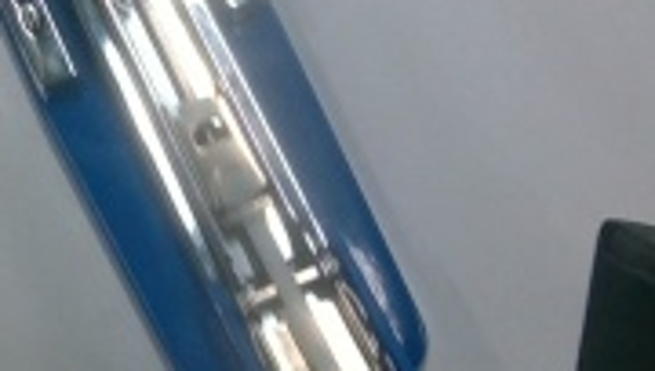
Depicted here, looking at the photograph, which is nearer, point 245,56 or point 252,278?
point 252,278

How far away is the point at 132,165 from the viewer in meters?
0.160

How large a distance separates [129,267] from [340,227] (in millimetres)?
43

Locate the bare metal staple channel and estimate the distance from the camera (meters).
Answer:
(201, 140), 0.144 meters

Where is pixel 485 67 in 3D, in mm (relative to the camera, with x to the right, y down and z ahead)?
(35, -27, 188)

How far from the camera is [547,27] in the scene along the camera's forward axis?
0.193 meters

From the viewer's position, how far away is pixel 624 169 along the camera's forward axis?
18.4 cm

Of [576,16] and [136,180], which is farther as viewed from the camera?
[576,16]

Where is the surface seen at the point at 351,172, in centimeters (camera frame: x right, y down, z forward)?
(0.4, -0.3, 16.6)

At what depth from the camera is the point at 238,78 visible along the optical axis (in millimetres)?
150

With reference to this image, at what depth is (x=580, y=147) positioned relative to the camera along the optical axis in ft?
0.605

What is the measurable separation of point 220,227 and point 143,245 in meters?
0.024

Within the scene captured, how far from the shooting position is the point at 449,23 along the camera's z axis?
0.191m

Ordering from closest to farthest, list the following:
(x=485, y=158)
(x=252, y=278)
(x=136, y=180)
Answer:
(x=252, y=278), (x=136, y=180), (x=485, y=158)

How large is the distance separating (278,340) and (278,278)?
0.035 feet

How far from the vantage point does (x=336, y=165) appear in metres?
0.165

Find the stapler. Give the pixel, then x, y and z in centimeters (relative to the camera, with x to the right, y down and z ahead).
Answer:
[263,234], at (-1.2, 0.9, 14.0)

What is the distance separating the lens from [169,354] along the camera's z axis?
0.152 m

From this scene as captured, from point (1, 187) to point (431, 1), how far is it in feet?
0.353
